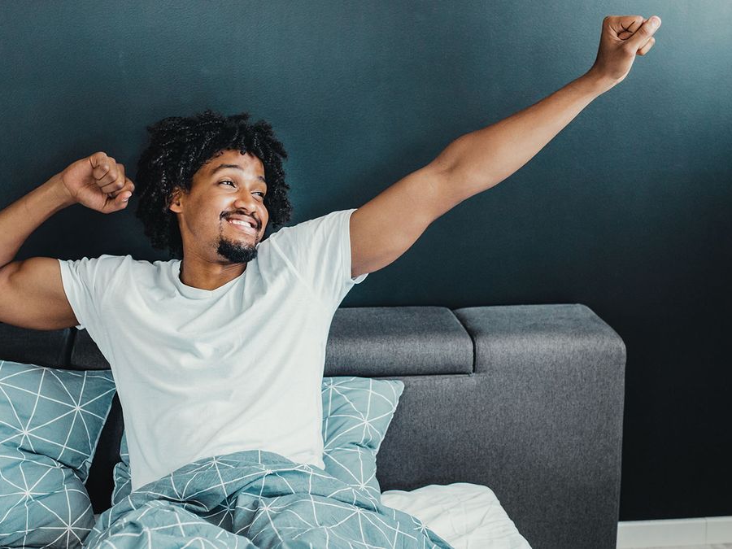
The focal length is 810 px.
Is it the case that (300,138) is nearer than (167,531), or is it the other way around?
(167,531)

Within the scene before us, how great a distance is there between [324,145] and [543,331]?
717 millimetres

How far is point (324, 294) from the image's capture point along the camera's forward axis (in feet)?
5.59

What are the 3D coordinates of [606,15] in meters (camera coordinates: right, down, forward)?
(0.60, -0.65, 2.06)

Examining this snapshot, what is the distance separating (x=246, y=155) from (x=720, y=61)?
1255 millimetres

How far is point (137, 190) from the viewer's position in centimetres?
195

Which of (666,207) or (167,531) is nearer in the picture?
(167,531)

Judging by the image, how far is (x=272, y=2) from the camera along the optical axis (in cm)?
197

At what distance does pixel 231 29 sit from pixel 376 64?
14.5 inches

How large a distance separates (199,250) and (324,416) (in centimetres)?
46

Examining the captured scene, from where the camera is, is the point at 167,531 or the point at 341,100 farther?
the point at 341,100

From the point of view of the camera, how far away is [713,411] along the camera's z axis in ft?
7.80

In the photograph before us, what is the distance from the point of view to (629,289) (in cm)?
227

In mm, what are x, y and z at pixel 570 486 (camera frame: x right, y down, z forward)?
(506, 526, 2030)

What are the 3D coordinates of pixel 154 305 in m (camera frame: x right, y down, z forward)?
(-0.46, 0.07, 1.72)

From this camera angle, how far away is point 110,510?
152 cm

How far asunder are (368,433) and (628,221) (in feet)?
3.10

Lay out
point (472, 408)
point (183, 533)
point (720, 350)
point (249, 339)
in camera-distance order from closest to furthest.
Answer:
point (183, 533), point (249, 339), point (472, 408), point (720, 350)

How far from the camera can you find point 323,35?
2.00 metres

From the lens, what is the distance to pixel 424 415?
6.38 ft

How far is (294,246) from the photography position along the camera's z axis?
1717 millimetres

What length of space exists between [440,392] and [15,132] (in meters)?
1.23

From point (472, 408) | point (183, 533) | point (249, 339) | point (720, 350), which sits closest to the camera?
point (183, 533)
